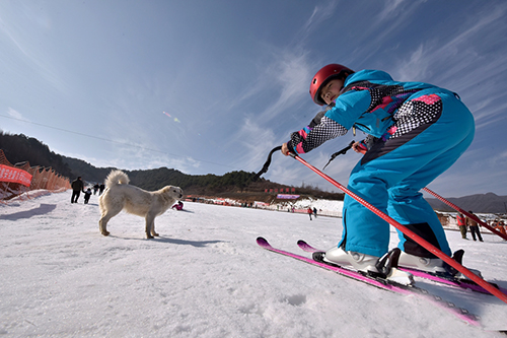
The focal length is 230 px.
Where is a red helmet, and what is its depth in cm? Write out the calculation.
Location: (326, 78)
Opposite edges: (311, 98), (341, 65)
Span in pixels = √((341 - 311)² + (98 - 65)²) = 45 px
True span ≈ 25.4 cm
Depth = focal length · true span / span in pixels = 230 · 25.4 / 45 = 129.8 cm
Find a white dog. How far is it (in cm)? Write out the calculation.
Location: (134, 201)
Opposite edges: (98, 200), (179, 198)
Span in pixels = √((179 - 98)² + (200 - 198)²) = 81 px
True span ≈ 70.6 cm
Depth = focal length · true span / span in pixels = 230 · 70.6 / 81 = 200.5 cm
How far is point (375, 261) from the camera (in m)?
0.891
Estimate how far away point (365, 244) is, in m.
0.908
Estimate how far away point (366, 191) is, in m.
0.936
